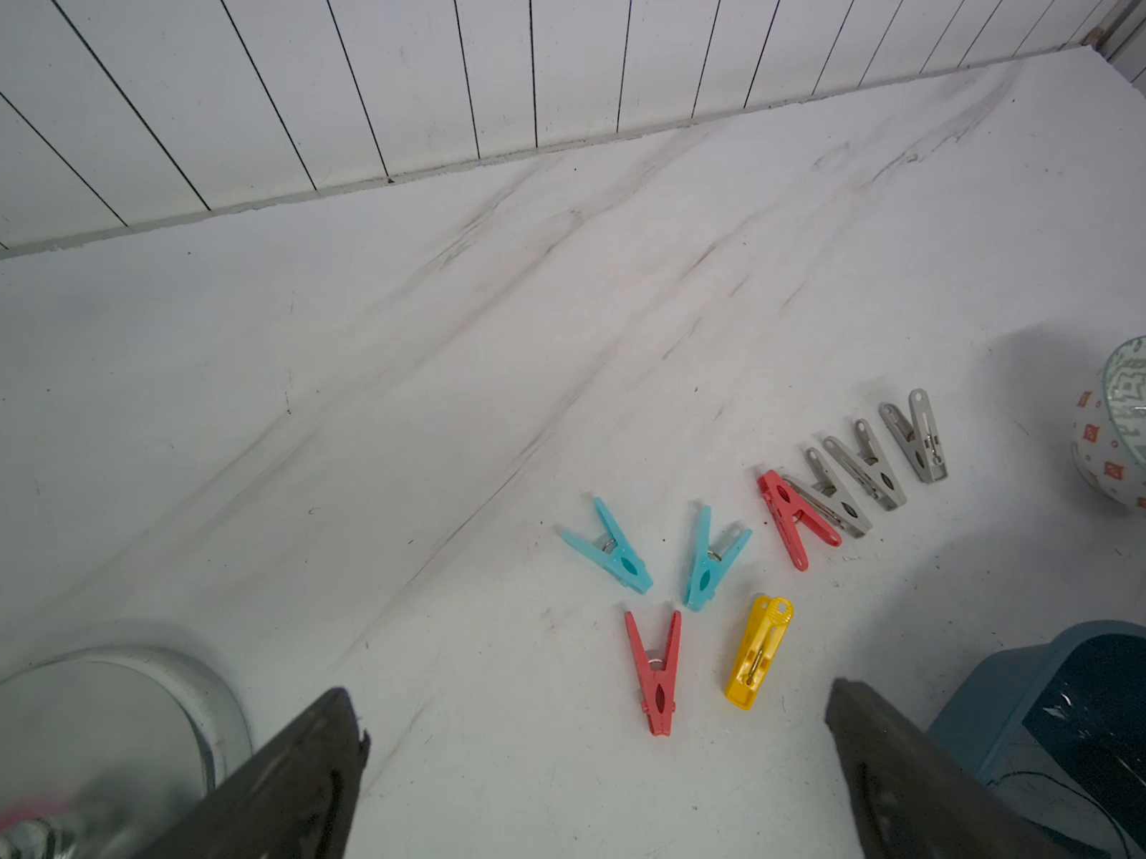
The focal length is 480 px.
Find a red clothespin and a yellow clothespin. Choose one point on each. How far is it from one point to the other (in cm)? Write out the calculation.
Red clothespin: at (788, 508), depth ≈ 28.3 cm
Yellow clothespin: at (773, 613), depth ≈ 24.6 cm
Difference in the image plane ≈ 5.0 cm
Depth difference = 28.3 − 24.6 = 3.7 cm
Distance = √(difference in the image plane² + depth difference²) = √(5.0² + 3.7²) = 6.2 cm
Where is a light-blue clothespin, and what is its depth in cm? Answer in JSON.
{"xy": [621, 562], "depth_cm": 26.5}
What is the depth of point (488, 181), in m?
0.382
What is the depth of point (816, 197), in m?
0.398
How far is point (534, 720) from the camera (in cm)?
24.2
